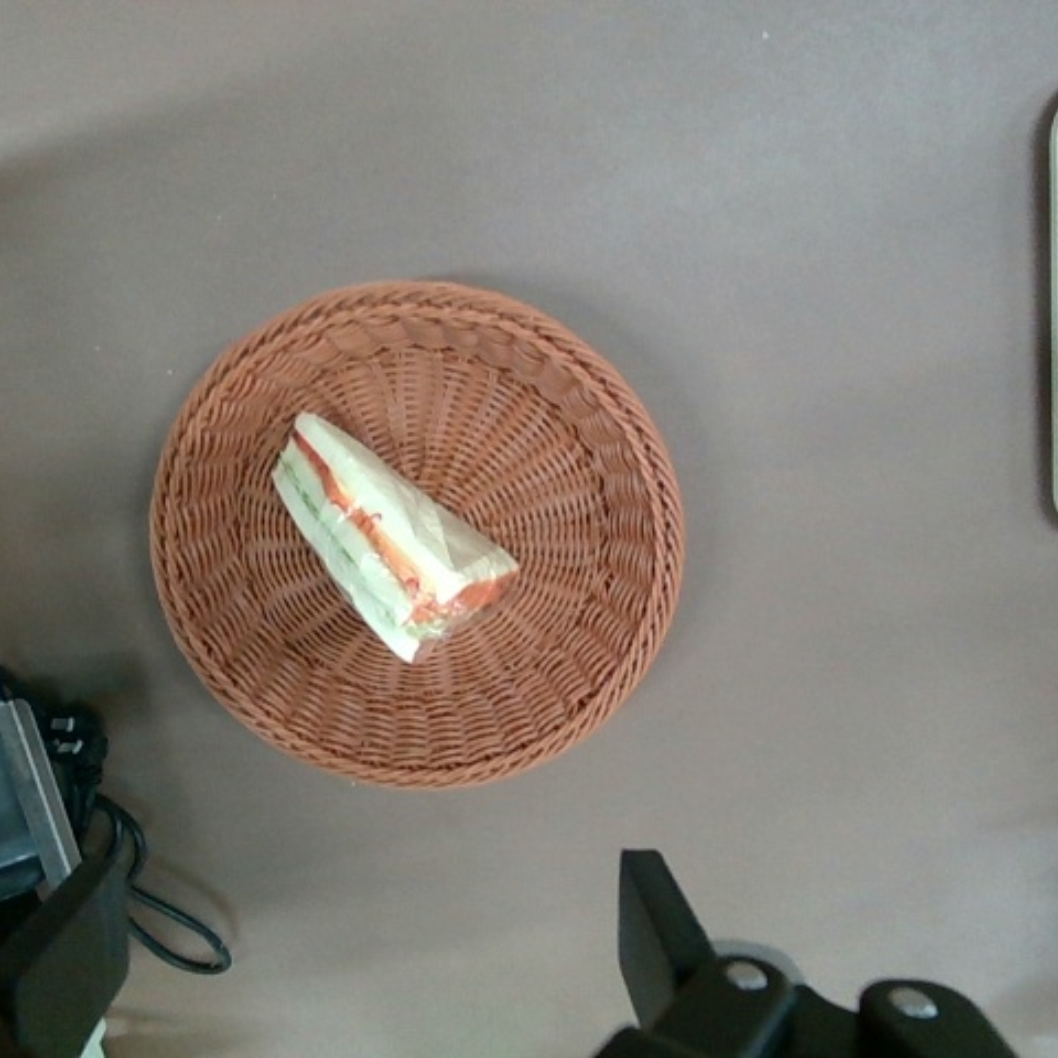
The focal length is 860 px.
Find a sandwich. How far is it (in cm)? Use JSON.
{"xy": [393, 536], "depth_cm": 44.0}
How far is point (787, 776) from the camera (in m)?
0.571
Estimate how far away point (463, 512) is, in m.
0.507
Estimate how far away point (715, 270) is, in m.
0.481
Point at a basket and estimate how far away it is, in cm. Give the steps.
Position in the image: (236, 444)
Endpoints: (150, 534), (684, 534)
Span in pixels = 684 − 150 = 534 px
Real span ≈ 29.3 cm
Distance from the camera = focal length × real span ÷ span in pixels = 860 × 29.3 ÷ 534 = 47.2 cm
